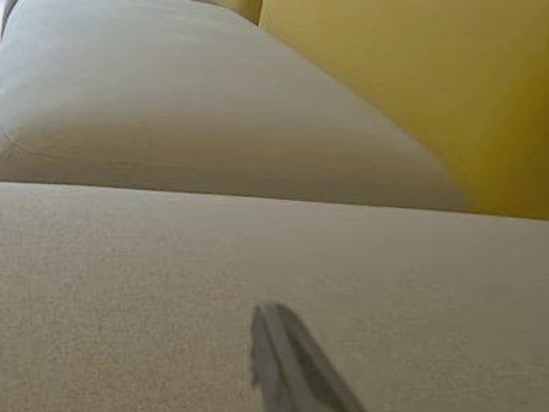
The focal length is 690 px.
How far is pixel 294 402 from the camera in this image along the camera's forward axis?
8.6 cm

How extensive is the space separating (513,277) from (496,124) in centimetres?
43.3

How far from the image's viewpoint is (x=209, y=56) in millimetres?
1131

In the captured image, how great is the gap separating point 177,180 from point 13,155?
17.6 cm

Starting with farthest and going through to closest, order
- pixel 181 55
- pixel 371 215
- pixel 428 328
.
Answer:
pixel 181 55
pixel 371 215
pixel 428 328

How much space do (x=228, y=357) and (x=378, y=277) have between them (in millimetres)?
147

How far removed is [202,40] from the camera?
1.235m

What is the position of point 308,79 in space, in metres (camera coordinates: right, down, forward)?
(0.047, -0.194, 1.125)

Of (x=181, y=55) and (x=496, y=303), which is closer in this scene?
(x=496, y=303)

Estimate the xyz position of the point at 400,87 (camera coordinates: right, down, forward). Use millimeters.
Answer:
(181, -174, 1112)

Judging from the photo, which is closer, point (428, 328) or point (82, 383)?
point (82, 383)

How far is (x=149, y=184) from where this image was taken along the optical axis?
0.719 metres

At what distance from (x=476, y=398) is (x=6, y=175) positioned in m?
0.515

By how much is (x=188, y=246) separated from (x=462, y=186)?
22.10 inches

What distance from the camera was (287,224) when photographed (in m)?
0.515

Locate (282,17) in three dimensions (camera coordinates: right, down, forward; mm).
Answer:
(12, -423, 1639)

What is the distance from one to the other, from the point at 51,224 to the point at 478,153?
62.3 centimetres

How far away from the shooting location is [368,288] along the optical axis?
441 mm

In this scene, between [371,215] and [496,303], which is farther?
[371,215]

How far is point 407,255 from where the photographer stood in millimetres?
505

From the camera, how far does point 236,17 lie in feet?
5.191

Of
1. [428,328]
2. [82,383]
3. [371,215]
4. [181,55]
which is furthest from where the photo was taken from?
[181,55]

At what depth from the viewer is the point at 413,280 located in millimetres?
466
